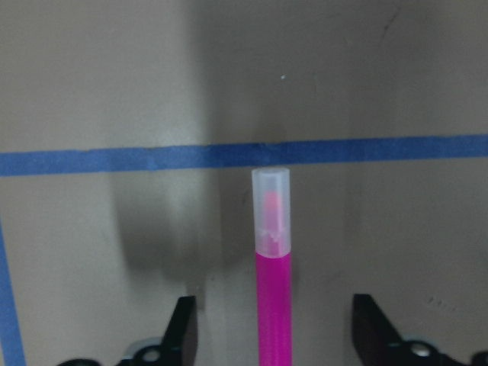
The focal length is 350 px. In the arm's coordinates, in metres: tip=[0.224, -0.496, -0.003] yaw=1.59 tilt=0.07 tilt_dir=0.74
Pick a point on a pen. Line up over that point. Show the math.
Pen: pixel (270, 181)
Where the gripper would land: (273, 311)
Offset right in the image ≈ -0.002 m
Offset up in the image ≈ 0.060 m
Image right, in the arm's axes = (cos(yaw), sin(yaw)) = (cos(1.59), sin(1.59)) = (-0.019, 1.000)
Image up, in the arm's axes = (-sin(yaw), cos(yaw)) = (-1.000, -0.019)
Move = offset right · image right + offset up · image up = -0.002 · (-0.019, 1.000) + 0.060 · (-1.000, -0.019) = (-0.060, -0.003) m
New position = tip + move = (0.224, -0.496) + (-0.060, -0.003) = (0.164, -0.499) m
Length of the move = √((-0.060)² + (-0.003)²) = 0.060 m
Lined up to begin with (within 0.02 m)? 0.060 ≥ 0.02, so no
